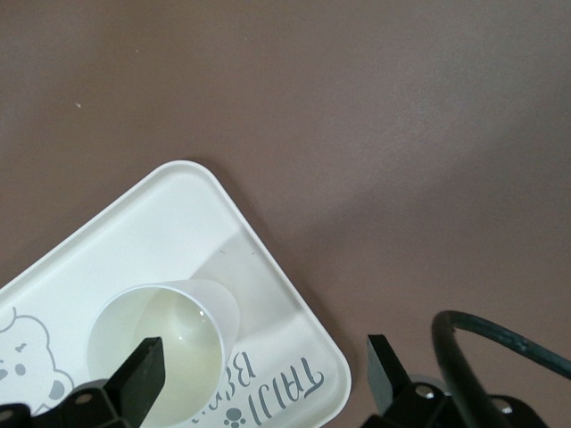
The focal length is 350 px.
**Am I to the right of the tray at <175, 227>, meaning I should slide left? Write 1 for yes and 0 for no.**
1

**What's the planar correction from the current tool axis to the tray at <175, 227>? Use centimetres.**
7.4 centimetres left / 3.8 centimetres up.

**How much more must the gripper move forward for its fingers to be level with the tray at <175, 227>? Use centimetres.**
10.6 centimetres.

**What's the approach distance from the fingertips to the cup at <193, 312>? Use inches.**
3.6 inches.

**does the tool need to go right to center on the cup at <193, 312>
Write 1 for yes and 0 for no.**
0

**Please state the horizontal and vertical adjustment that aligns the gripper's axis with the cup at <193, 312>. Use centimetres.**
5.9 centimetres left / 2.3 centimetres down.

